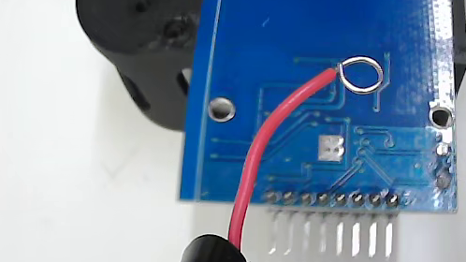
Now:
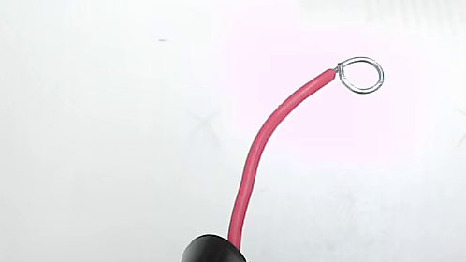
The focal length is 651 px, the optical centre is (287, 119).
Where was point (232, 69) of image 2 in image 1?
out of view
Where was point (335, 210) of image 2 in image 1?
out of view
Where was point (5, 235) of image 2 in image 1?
out of view
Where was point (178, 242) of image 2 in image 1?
out of view
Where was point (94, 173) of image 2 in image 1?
out of view
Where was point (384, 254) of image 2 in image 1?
out of view
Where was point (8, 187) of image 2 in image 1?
out of view
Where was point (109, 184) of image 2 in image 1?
out of view
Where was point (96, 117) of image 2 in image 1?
out of view
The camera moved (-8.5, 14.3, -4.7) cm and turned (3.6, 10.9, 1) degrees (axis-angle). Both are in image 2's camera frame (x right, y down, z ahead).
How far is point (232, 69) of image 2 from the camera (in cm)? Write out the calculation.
In image 1: out of view, so can't triangulate
Depth by eye ≈ 26.2 cm
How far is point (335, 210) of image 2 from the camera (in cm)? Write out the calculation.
In image 1: out of view, so can't triangulate
Depth by eye ≈ 23.8 cm
